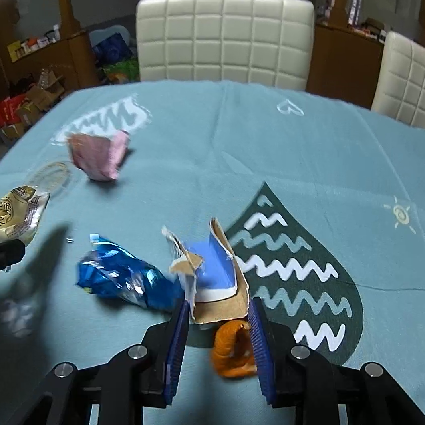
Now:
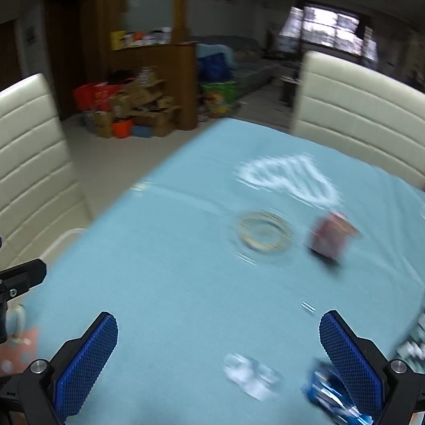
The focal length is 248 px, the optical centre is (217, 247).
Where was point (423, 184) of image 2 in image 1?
[296, 85]
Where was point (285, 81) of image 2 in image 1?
hidden
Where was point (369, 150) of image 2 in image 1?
[222, 70]
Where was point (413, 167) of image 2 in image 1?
[275, 71]
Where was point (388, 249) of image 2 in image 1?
[197, 150]
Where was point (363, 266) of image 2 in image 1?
[150, 176]
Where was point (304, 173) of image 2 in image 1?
[119, 112]
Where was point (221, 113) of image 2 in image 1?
hidden
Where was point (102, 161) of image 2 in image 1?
hidden
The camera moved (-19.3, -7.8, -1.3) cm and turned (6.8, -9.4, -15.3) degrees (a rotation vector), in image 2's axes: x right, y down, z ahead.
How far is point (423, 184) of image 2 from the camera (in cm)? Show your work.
Same point in image 1: (296, 85)
Lens distortion: too large to triangulate
Depth by eye ≈ 45.3 cm
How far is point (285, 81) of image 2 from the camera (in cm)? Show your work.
Same point in image 1: hidden, so can't triangulate
Depth by eye ≈ 253.9 cm
